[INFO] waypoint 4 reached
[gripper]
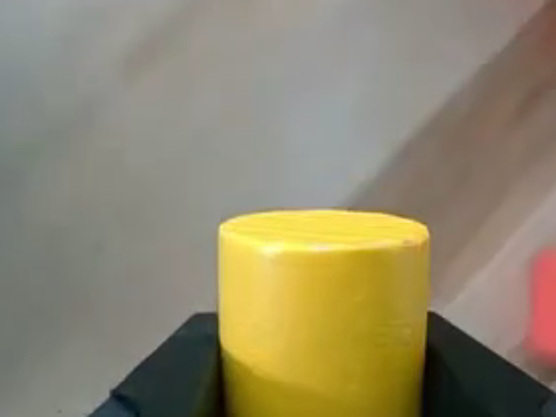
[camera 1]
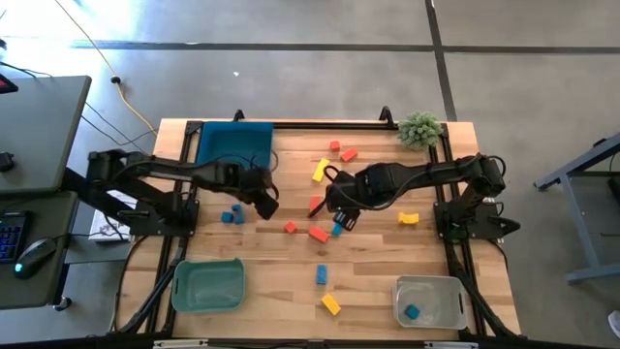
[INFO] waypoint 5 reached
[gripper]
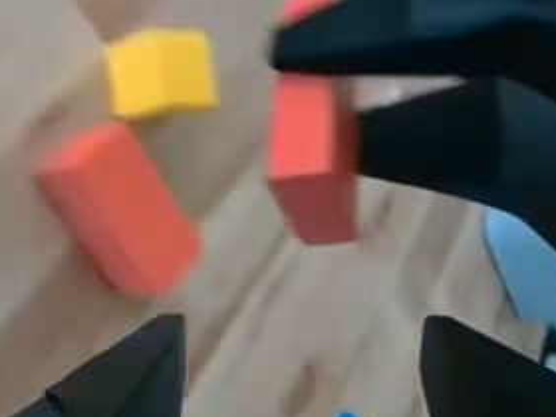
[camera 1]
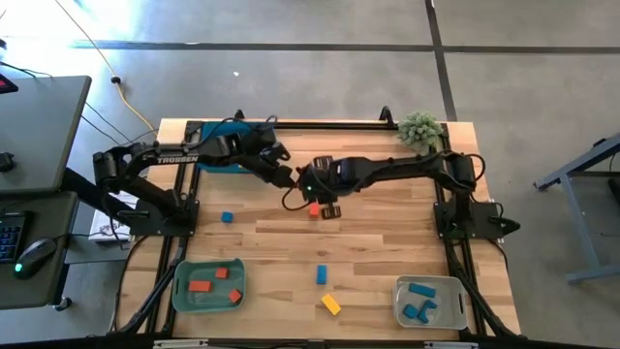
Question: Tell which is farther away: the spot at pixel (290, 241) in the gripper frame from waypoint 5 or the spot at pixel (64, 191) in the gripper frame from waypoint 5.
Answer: The spot at pixel (290, 241) in the gripper frame from waypoint 5

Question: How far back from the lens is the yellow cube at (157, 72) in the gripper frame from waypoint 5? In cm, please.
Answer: About 24.9cm

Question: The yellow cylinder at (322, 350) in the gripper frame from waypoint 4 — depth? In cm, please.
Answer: About 8.1cm

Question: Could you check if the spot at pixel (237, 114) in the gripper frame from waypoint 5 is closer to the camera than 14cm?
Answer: No

